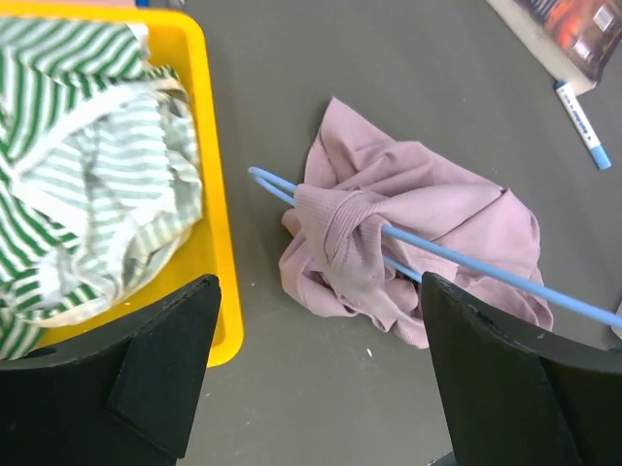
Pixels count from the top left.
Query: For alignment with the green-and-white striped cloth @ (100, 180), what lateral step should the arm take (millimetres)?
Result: 144 left
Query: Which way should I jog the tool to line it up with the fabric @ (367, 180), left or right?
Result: right
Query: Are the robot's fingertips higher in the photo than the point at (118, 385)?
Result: yes
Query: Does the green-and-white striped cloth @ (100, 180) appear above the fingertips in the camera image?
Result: yes
